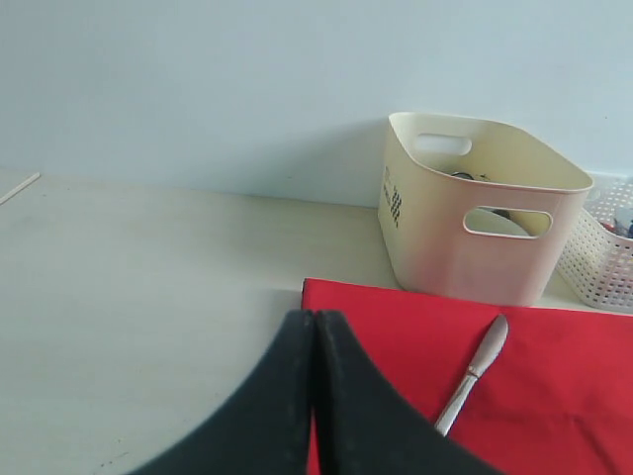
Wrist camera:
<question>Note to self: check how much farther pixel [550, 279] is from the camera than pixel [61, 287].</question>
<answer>approximately 11.0 centimeters</answer>
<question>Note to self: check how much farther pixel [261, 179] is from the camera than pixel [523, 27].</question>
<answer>approximately 9.2 centimeters</answer>
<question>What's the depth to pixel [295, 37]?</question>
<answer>approximately 60.2 centimeters</answer>
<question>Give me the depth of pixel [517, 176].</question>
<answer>approximately 59.8 centimeters</answer>
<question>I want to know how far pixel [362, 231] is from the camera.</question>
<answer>approximately 63.5 centimeters</answer>
